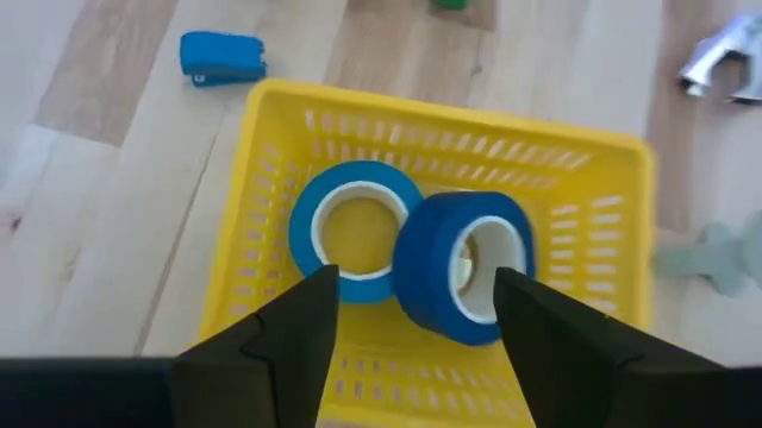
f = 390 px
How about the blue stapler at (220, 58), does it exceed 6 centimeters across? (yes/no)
no
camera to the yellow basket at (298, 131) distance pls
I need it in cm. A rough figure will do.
16 centimeters, roughly.
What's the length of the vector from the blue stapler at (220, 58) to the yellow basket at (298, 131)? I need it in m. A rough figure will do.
They're about 0.06 meters apart.
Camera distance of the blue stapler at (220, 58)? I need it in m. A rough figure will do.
Estimated at 0.18 meters.
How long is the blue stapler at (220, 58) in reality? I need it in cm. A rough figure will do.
My estimate is 4 centimeters.
